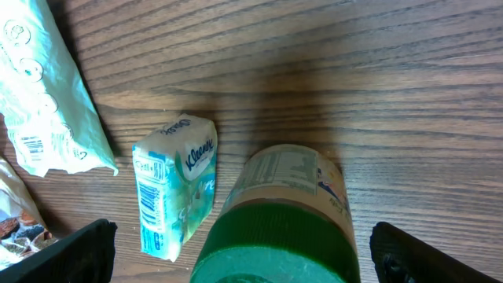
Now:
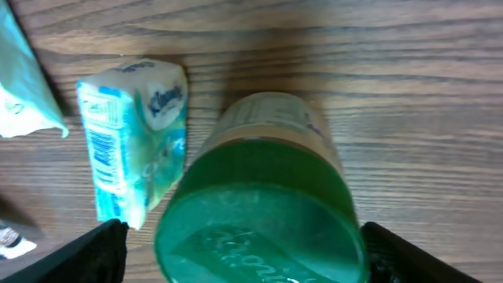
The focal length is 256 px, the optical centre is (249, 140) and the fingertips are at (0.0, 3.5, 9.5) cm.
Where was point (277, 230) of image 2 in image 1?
[287, 281]
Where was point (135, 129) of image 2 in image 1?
[175, 183]
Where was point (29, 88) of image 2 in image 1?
[91, 137]
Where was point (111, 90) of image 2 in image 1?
[158, 155]
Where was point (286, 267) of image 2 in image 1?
out of view
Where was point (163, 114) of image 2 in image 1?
[197, 166]
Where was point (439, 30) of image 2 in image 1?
[443, 93]
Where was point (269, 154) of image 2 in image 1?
[281, 217]
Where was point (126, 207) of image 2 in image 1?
[165, 244]
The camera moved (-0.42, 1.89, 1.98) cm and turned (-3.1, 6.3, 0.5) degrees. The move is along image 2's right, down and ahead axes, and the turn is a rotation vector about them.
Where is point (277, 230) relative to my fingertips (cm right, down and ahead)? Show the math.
Match in image 1: (287, 281)
Lens distortion: small
Without the rotation = (287, 281) rotated by (3.1, -6.3, -0.5) degrees = (259, 262)
Parallax in y = 262 − 230 = 32 px
Pixels from centre = 262 − 140 = 122 px
Depth = (focal length × move down − pixels from centre × move ahead) / parallax = (256 × 1.89 − 122 × 1.98) / 32 = (483.84 − 241.56) / 32 = 242.28 / 32 = 7.6 cm
Right of the camera = (x − centre x) × depth / focal length = (277 − 249) × 7.6 / 256 = 0.8 cm
Down from the camera = (y − centre y) × depth / focal length = (230 − 140) × 7.6 / 256 = 2.7 cm
Offset = (right, down, depth) − fingertips = (0.8, 2.7, 7.6) − (0.0, 3.5, 9.5) = (0.8, -0.8, -1.9) cm
If I closed now, would that point be between the fingertips? maybe
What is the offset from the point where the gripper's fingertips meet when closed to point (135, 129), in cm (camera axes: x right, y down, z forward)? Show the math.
Match in image 1: (175, 183)
Lens distortion: small
Without the rotation = (175, 183) rotated by (3.1, -6.3, -0.5) degrees = (144, 171)
Parallax in y = 171 − 129 = 42 px
Pixels from centre = 171 − 140 = 31 px
Depth = (focal length × move down − pixels from centre × move ahead) / parallax = (256 × 1.89 − 31 × 1.98) / 42 = (483.84 − 61.38) / 42 = 422.46 / 42 = 10.1 cm
Right of the camera = (x − centre x) × depth / focal length = (135 − 249) × 10.1 / 256 = -4.5 cm
Down from the camera = (y − centre y) × depth / focal length = (129 − 140) × 10.1 / 256 = -0.4 cm
Offset = (right, down, depth) − fingertips = (-4.5, -0.4, 10.1) − (0.0, 3.5, 9.5) = (-4.5, -3.9, 0.6) cm
If I closed now, would that point be between the fingertips? no
